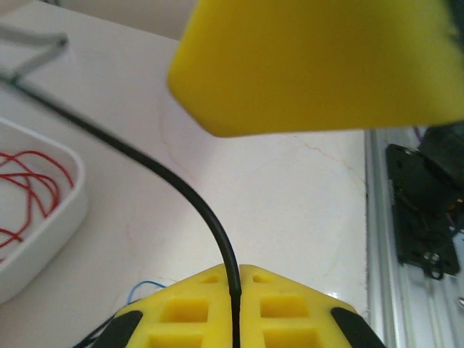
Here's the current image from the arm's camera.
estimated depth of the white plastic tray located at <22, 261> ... 0.224 metres
